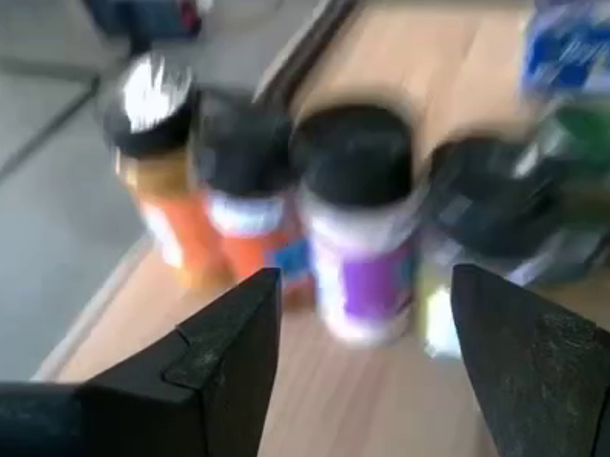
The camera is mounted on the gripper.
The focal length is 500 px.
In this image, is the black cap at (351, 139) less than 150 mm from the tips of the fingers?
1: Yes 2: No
1
